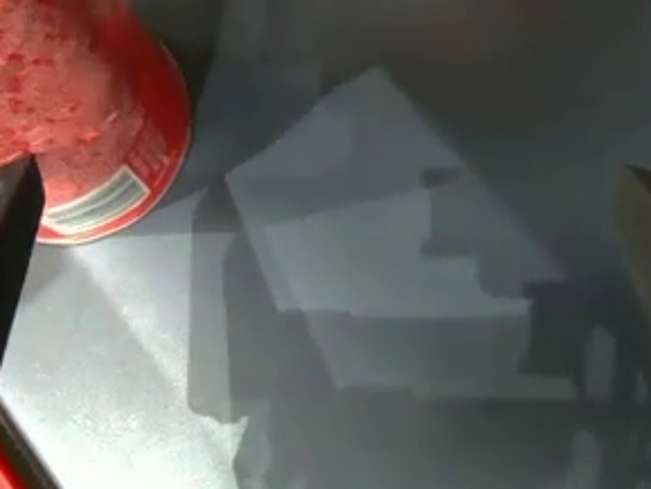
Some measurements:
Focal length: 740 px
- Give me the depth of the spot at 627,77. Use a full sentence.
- Measured from the camera, the spot at 627,77 is 22.9cm away.
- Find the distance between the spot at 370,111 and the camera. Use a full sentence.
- Along the camera's viewing axis, the spot at 370,111 is 22.3cm out.
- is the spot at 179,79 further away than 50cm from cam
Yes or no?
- no
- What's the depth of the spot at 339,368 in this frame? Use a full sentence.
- The z-distance from the camera to the spot at 339,368 is 20.7cm.
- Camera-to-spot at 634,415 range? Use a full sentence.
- Looking through the camera, the spot at 634,415 is about 21.0cm away.
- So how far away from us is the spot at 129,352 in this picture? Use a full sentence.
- In this image, the depth of the spot at 129,352 is roughly 20.6cm.
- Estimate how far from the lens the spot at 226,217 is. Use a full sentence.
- From the lens, the spot at 226,217 is about 21.4cm away.
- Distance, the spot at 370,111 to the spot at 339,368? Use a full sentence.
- The spot at 370,111 and the spot at 339,368 sit about 7.7cm from each other.
